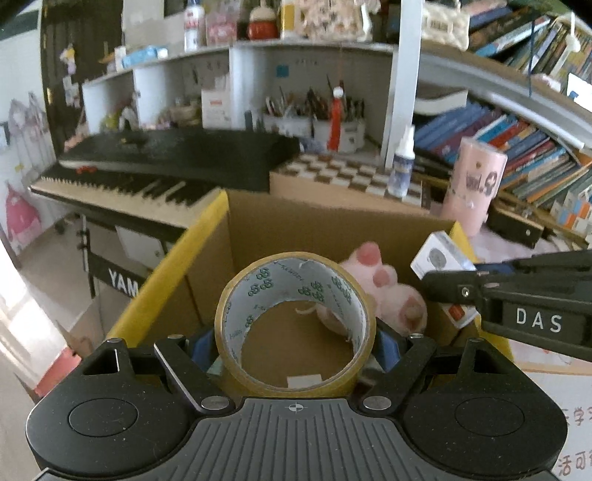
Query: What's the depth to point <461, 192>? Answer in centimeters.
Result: About 39.0 cm
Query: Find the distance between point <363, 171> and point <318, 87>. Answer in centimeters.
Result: About 41.2 cm
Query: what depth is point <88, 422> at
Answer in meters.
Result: About 0.042 m
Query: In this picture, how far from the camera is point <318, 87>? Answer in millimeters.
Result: About 714 mm
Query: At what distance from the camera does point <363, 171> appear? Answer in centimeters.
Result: About 49.3 cm
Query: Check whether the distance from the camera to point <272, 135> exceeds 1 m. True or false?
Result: False
